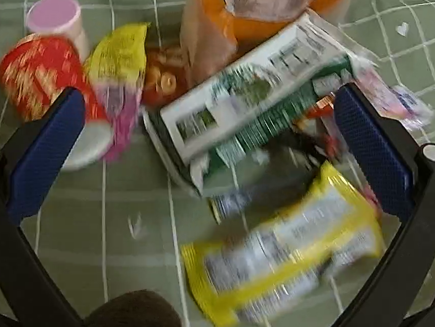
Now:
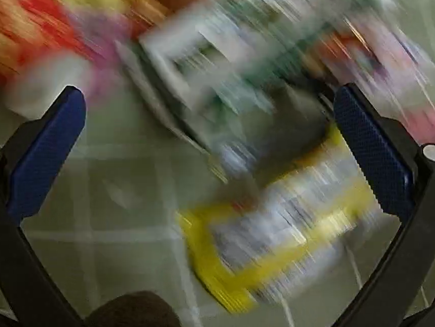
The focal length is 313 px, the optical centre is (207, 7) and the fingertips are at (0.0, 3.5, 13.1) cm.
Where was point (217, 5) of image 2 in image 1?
[213, 76]
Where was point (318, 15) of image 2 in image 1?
[300, 81]
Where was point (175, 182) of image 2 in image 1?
[176, 221]
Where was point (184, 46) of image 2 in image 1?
[185, 111]
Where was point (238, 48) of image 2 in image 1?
[228, 111]
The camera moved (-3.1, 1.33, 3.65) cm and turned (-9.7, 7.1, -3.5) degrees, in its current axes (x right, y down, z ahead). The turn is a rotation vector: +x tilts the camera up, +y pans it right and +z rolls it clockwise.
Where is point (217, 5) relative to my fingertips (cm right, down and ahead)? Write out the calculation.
Same point in image 1: (213, 76)
Lens distortion: small
Without the rotation = (213, 76) rotated by (9.7, -7.1, 3.5) degrees = (172, 21)
Disparity in x = 172 − 217 = -45 px
Pixels from centre = 172 − 207 = -35 px
Depth = (focal length × move right − pixels from centre × move ahead) / disparity = (313 × (-3.1) − (-35) × 3.65) / (-45) = (-970.3 − (-127.75)) / (-45) = -842.55 / (-45) = 18.7 cm
Right of the camera = (x − centre x) × depth / focal length = (217 − 207) × 18.7 / 313 = 0.6 cm
Down from the camera = (y − centre y) × depth / focal length = (5 − 7) × 18.7 / 313 = -0.1 cm
From the fingertips = (right, down, depth) − fingertips = (0.6, -0.1, 18.7) − (0.0, 3.5, 13.1) = (0.6, -3.6, 5.6) cm
Between the fingers? no
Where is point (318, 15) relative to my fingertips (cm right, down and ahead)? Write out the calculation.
Same point in image 1: (300, 81)
Lens distortion: small
Without the rotation = (300, 81) rotated by (9.7, -7.1, 3.5) degrees = (254, 29)
Disparity in x = 254 − 318 = -64 px
Pixels from centre = 254 − 207 = 47 px
Depth = (focal length × move right − pixels from centre × move ahead) / disparity = (313 × (-3.1) − 47 × 3.65) / (-64) = (-970.3 − 171.55) / (-64) = -1141.85 / (-64) = 17.8 cm
Right of the camera ≈ 6.6 cm
Down from the camera ≈ 0.5 cm
From the fingertips = (right, down, depth) − fingertips = (6.6, 0.5, 17.8) − (0.0, 3.5, 13.1) = (6.6, -3.0, 4.7) cm
Between the fingers? no
